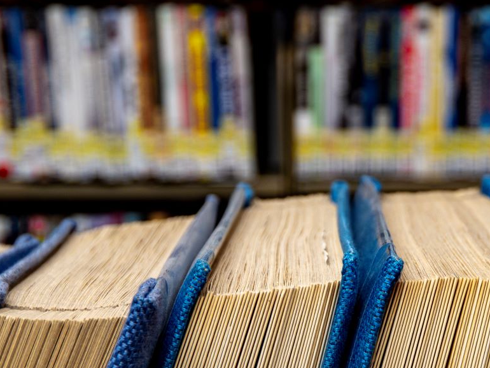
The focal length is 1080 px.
Does the blue book cover located at (14, 61) sit beyond the 3 feet mark from the camera? Yes or no? -> yes
How far does the camera sit from the spot at pixel (446, 171), in feet? -> 5.9 feet
distance from camera to the spot at pixel (165, 95), in feet? -> 5.7 feet
Not the pixel distance, the real one: how far is the spot at pixel (174, 171) from the blue book cover located at (14, 61), in feet? -> 1.0 feet
How far does the spot at pixel (174, 171) lie from the point of view of this shot, in feet? -> 5.9 feet
Estimate the distance from the camera to the spot at pixel (97, 158). Report lengths in feet. -> 5.9 feet
